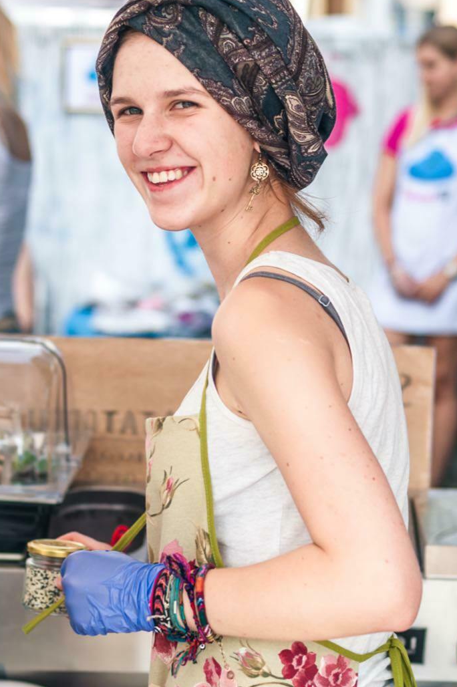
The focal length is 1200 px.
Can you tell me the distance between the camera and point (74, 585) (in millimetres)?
1433

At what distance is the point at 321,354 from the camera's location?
117 cm

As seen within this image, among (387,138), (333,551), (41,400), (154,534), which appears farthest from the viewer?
(387,138)

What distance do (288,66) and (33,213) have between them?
12.9 ft

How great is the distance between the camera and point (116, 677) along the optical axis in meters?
2.10

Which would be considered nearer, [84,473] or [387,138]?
[84,473]

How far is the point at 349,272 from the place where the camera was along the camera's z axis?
16.8 ft

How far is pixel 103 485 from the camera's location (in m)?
2.28

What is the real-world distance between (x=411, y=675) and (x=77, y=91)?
3949 mm

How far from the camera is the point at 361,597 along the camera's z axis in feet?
3.72

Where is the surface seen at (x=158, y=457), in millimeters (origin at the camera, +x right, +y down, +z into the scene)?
(-82, 133, 1407)

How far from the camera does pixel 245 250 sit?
136cm

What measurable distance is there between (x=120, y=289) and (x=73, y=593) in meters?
3.71

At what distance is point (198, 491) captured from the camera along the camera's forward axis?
1355 millimetres

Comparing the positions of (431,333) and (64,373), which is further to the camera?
(431,333)

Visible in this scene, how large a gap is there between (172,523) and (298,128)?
468 mm

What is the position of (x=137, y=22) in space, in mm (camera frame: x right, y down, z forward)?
(-101, -357, 1338)

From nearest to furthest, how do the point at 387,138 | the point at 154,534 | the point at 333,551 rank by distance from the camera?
the point at 333,551
the point at 154,534
the point at 387,138

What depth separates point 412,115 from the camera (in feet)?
15.6

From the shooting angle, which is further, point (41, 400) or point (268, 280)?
point (41, 400)

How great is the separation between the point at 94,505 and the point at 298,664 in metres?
0.93

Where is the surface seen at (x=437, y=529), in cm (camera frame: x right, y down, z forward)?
(36, 32, 210)

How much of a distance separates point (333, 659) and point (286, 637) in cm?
14
